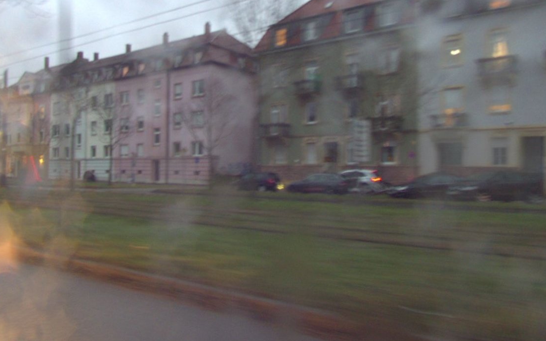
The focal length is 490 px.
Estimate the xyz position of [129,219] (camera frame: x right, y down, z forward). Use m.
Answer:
(-3.80, 1.27, 12.68)

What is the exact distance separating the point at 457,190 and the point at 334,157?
1899cm

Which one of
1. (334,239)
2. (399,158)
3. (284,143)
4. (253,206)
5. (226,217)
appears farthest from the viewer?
(284,143)

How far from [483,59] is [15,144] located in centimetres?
6281

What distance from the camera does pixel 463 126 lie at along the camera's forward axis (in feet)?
117

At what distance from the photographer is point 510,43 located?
34.4m

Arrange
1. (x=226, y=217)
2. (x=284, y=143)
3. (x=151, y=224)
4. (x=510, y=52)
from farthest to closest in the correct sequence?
(x=284, y=143)
(x=510, y=52)
(x=226, y=217)
(x=151, y=224)

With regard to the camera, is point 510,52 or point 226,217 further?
point 510,52

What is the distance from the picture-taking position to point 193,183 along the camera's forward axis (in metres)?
50.2

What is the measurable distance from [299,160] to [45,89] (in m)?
43.5

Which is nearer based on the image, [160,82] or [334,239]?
[334,239]

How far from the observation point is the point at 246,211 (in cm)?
1647

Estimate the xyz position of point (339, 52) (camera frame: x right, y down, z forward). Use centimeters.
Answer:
(530, -939, 4110)

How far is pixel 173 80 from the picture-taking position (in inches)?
2052

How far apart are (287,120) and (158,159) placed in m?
16.6

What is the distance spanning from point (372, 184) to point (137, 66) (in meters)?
36.2

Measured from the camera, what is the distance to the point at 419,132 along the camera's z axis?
123 feet

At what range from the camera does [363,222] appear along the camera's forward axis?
13.5m

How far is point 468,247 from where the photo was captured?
28.9ft

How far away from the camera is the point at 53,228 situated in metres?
9.77

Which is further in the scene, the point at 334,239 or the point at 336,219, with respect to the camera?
the point at 336,219

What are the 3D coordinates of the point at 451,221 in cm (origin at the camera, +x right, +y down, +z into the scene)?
(463, 129, 1375)

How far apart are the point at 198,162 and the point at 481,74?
2515cm
